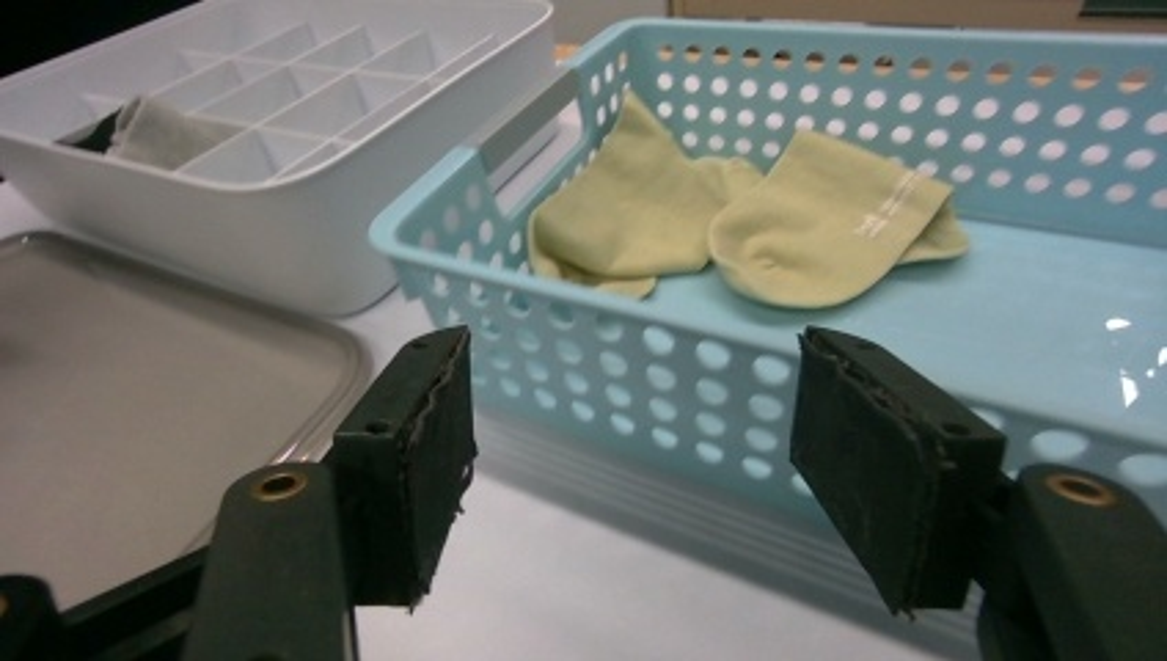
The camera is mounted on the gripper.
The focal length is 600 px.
For a robot that picked up the white gridded organizer at 353,84, which way would it carry it to reach the perforated blue basket at 1022,117, left or right in the frame?
=> right
Which horizontal direction in the frame leads the perforated blue basket at 1022,117 to the soft yellow-beige sock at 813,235?
=> left
does moving the perforated blue basket at 1022,117 to the white gridded organizer at 353,84 mean bringing it closer to the camera or farther from the camera?
=> farther
Given a maximum jaw aperture of 7 cm, is the soft yellow-beige sock narrow enough to be grasped between the jaws? (yes/no)
=> No
